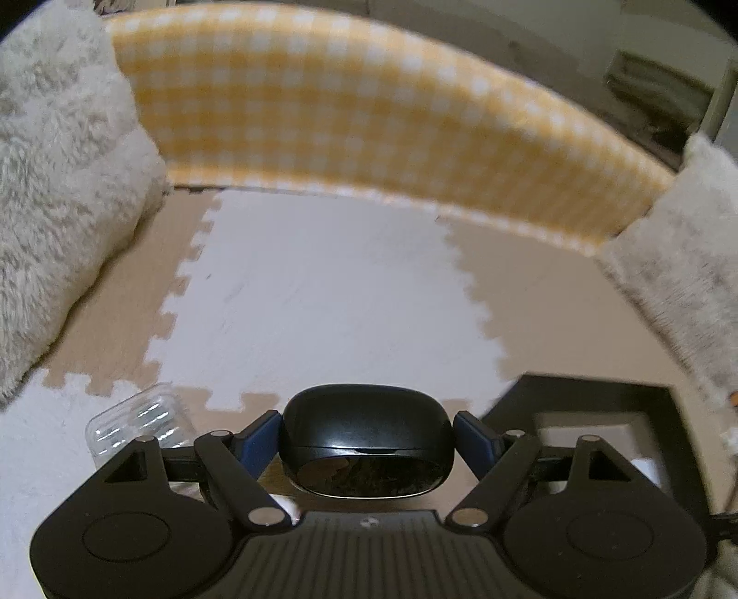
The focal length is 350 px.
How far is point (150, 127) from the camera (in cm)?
29.7
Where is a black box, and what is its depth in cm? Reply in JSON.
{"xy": [577, 392], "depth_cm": 21.5}
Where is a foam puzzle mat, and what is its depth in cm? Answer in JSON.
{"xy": [323, 286], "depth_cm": 30.6}
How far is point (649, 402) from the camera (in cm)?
24.3
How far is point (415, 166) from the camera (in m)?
0.39
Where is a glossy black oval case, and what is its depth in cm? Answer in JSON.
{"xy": [367, 445], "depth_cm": 12.1}
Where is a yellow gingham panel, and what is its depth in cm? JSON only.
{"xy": [369, 115], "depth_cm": 32.5}
